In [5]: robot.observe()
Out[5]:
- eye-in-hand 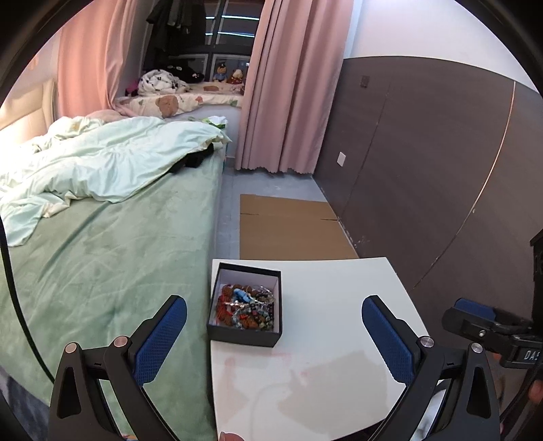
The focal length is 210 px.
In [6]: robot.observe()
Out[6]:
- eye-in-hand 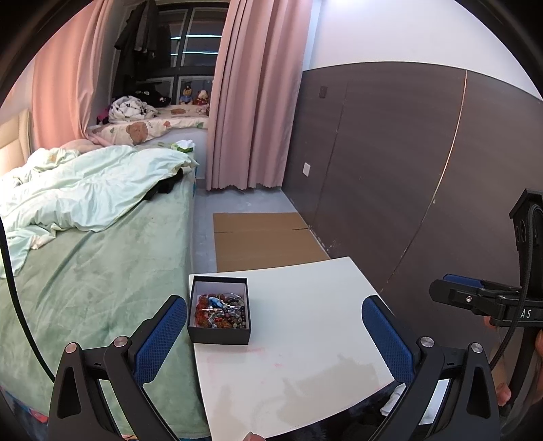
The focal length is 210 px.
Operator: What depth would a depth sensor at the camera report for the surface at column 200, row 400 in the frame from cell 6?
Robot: About 244mm
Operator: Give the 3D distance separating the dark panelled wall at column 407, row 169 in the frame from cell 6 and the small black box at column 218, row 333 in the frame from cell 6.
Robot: About 868mm
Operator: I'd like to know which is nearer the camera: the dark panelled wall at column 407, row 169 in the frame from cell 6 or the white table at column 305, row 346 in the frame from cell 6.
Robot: The white table
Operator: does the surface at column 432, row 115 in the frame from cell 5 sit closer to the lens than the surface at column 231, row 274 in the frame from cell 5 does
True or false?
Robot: False
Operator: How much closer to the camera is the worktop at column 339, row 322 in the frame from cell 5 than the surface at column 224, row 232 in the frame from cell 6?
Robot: 996mm
